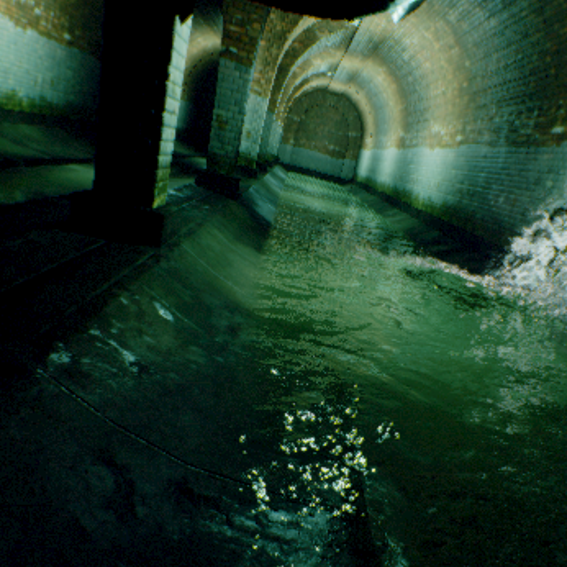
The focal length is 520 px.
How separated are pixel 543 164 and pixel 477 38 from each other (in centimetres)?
421

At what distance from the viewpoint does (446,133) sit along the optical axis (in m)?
14.0

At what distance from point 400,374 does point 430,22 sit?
11.3 metres

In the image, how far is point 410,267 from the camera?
863 centimetres

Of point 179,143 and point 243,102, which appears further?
point 179,143

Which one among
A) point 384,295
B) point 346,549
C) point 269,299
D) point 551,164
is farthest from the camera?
point 551,164

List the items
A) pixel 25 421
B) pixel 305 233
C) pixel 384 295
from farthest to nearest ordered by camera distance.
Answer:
pixel 305 233 → pixel 384 295 → pixel 25 421

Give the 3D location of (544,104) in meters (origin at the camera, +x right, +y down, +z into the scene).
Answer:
(4.08, -2.71, 8.53)

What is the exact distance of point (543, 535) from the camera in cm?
219

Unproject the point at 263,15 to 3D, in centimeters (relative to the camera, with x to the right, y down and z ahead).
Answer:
(-26, -369, 825)

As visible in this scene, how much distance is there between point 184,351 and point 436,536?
4.89 ft

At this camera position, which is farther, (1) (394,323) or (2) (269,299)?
(1) (394,323)

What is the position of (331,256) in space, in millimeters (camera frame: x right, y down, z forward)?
(764, -364, 8332)

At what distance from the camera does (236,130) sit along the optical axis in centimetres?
866

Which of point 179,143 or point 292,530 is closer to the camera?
point 292,530

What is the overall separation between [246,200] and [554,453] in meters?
6.74

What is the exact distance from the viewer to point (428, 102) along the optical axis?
16.1 metres

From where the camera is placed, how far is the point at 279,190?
15.7m

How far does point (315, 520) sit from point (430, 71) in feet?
50.0

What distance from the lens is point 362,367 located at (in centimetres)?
382

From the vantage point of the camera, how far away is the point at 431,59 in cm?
1450

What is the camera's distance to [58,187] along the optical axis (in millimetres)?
8488

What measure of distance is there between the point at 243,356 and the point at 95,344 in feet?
3.41
